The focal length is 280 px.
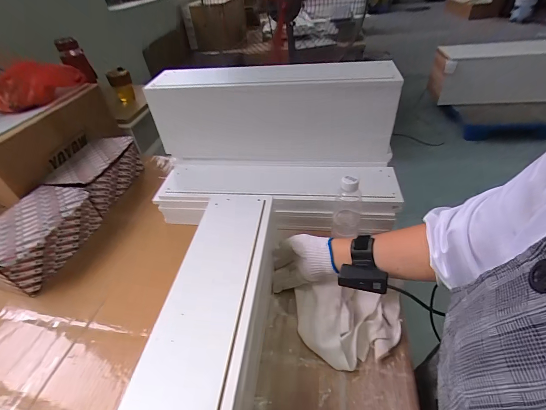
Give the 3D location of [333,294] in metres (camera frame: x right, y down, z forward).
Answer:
(0.110, 0.161, 0.514)

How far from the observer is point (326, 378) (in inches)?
18.14

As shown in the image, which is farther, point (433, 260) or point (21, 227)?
point (21, 227)

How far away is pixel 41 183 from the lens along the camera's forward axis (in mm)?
782

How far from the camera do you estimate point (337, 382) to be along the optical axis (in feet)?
1.49

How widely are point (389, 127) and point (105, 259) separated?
0.78 metres

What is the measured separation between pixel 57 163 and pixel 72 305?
1.402 ft

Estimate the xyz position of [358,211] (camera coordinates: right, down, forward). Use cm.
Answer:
(19.2, 1.4, 63.7)

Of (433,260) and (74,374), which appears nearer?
(433,260)

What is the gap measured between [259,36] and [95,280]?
5.653ft

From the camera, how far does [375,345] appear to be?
1.561ft

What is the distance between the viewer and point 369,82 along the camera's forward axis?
59.8 cm

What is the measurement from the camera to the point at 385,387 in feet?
1.45

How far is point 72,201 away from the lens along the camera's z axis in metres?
0.69

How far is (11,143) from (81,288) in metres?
0.40

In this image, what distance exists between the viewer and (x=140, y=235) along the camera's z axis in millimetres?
781

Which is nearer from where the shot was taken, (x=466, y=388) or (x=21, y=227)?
(x=466, y=388)

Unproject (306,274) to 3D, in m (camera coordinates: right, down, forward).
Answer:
(0.062, 0.130, 0.533)

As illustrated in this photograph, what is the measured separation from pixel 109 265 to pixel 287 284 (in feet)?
1.59

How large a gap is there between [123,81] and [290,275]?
117.6 centimetres

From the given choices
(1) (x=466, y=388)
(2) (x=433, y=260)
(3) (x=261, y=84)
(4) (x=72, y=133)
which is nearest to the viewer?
(1) (x=466, y=388)

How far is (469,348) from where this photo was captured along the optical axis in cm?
22.5

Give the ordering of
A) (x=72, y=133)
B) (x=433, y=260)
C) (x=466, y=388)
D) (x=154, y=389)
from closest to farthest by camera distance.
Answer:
1. (x=466, y=388)
2. (x=154, y=389)
3. (x=433, y=260)
4. (x=72, y=133)
